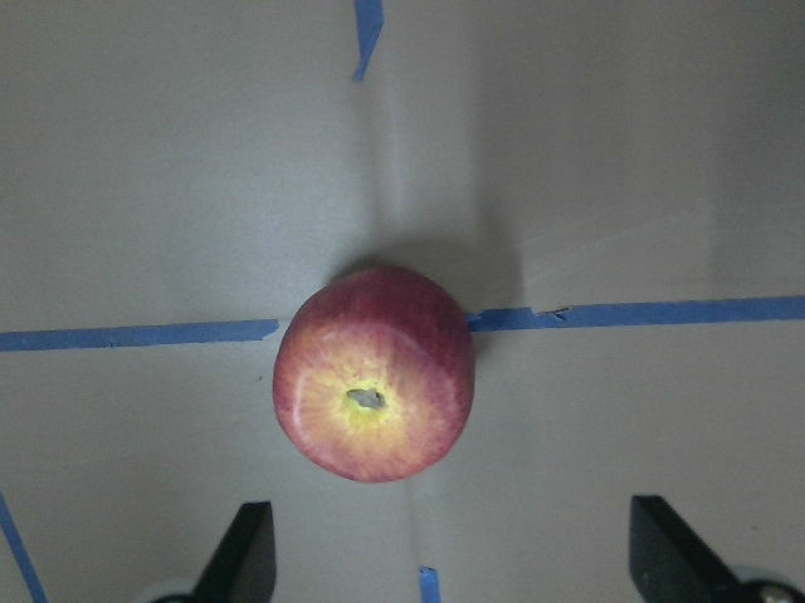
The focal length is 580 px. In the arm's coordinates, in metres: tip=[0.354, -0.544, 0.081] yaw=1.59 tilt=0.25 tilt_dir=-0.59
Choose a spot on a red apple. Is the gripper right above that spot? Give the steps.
Red apple: at (375, 364)
Where the gripper would land: (455, 450)
Offset right in the image: about -0.025 m
Offset up in the image: about 0.029 m
Image right, in the arm's axes = (cos(yaw), sin(yaw)) = (cos(1.59), sin(1.59)) = (-0.019, 1.000)
Image up, in the arm's axes = (-sin(yaw), cos(yaw)) = (-1.000, -0.019)
Move = offset right * image right + offset up * image up = -0.025 * (-0.019, 1.000) + 0.029 * (-1.000, -0.019) = (-0.029, -0.026) m
Goal = tip + move = (0.354, -0.544) + (-0.029, -0.026) = (0.325, -0.570) m
Length of the move = sqrt((-0.029)^2 + (-0.026)^2) = 0.039 m
Lined up (within 0.02 m)? 0.039 >= 0.02, so no
